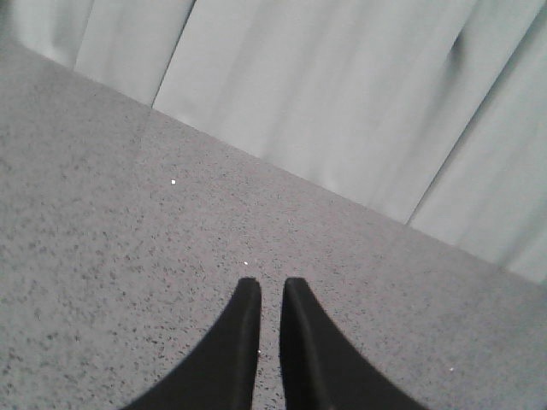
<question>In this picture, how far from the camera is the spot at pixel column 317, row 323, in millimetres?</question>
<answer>88</answer>
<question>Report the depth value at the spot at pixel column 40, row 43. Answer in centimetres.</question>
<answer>59.1</answer>
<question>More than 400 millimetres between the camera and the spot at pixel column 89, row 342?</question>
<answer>No.</answer>
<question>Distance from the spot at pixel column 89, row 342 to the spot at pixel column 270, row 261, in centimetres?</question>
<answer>19.4</answer>
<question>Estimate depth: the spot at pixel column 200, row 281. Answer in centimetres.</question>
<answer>33.8</answer>
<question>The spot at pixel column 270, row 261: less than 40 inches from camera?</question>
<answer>Yes.</answer>
